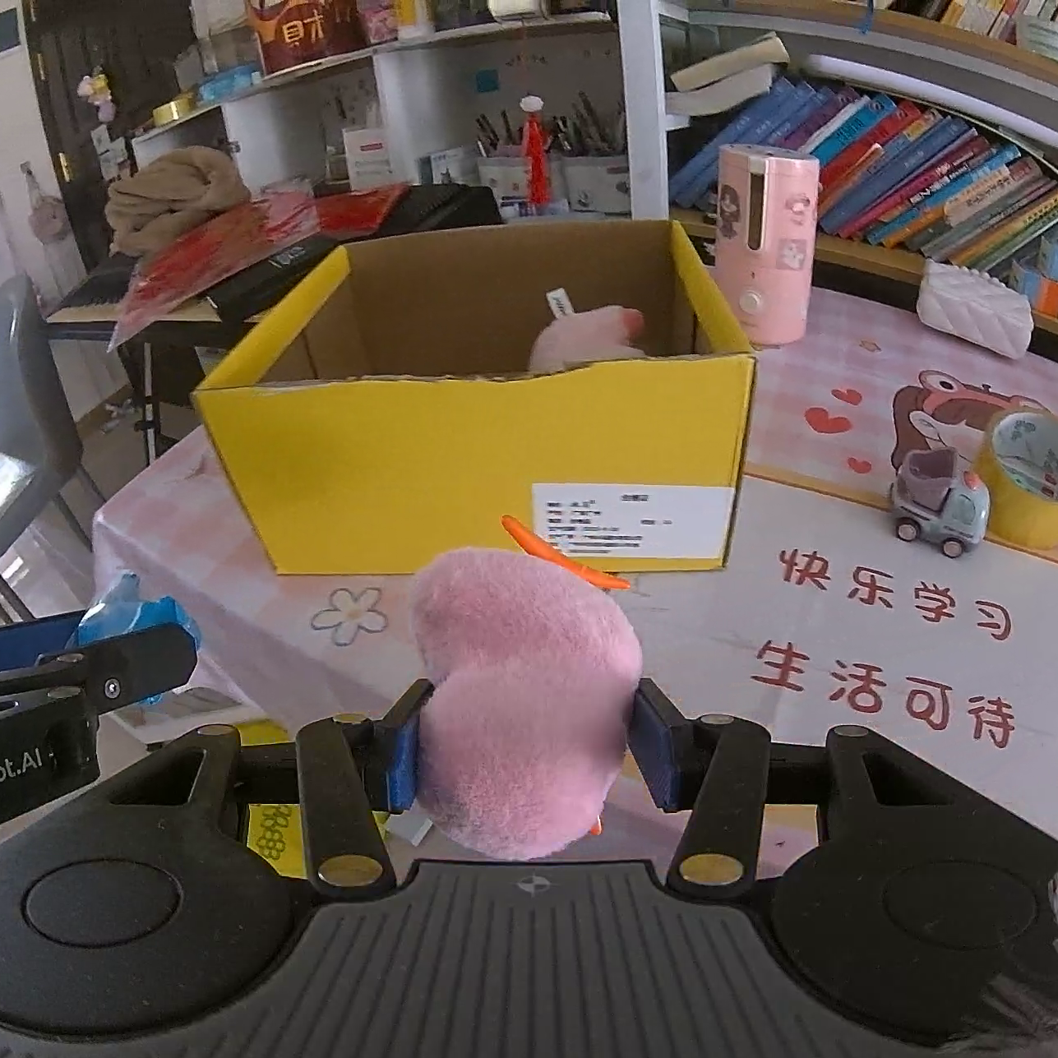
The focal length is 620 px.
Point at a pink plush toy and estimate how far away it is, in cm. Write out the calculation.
Location: (531, 658)
Edge pixels: (427, 704), (631, 704)
Size in the image = 631 − 427 = 204 px
Actual size ≈ 4.1 cm
Depth = focal length × actual size ÷ size in the image = 620 × 4.1 ÷ 204 = 12.5 cm
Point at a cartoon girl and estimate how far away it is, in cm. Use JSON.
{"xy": [937, 413], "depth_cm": 37.9}
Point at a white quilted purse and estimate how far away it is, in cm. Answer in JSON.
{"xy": [960, 302], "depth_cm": 43.4}
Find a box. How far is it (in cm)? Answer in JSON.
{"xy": [380, 421], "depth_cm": 24.0}
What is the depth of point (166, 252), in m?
0.789
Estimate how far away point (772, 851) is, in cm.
19.0
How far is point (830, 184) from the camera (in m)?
0.543
